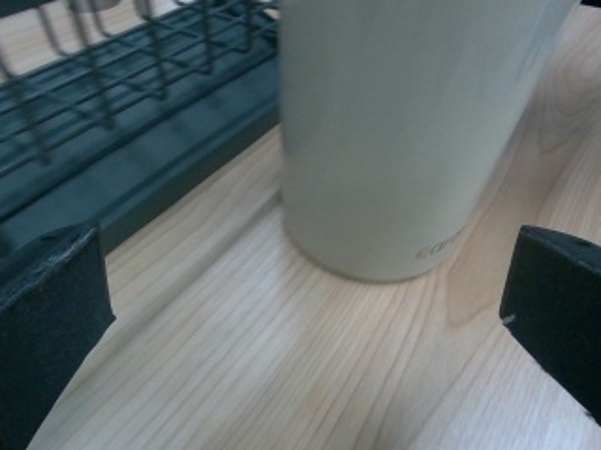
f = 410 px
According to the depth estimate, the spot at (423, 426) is 0.130 metres from the camera.
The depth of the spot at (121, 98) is 0.199 metres.
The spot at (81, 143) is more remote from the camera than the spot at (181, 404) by 0.048 metres.
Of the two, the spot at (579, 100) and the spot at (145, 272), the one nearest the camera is the spot at (145, 272).
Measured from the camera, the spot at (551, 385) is 0.141 metres away.
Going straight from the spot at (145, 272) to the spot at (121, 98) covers 0.095 metres.
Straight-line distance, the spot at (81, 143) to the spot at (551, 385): 0.207 metres.
